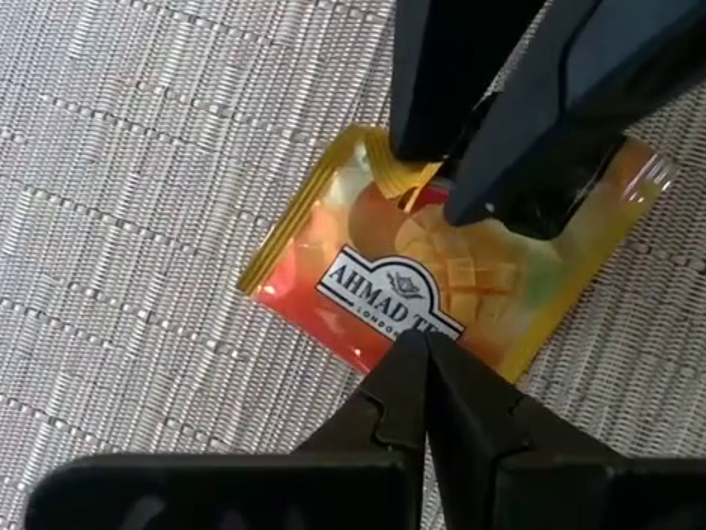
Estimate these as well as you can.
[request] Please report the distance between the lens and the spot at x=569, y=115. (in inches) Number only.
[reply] 2.7
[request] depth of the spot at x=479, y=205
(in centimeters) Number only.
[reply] 9.7
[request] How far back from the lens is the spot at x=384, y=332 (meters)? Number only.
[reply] 0.118
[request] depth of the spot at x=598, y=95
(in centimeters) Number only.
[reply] 6.3
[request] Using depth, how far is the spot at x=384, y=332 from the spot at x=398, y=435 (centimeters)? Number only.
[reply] 5.7
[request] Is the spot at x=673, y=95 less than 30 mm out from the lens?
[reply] No
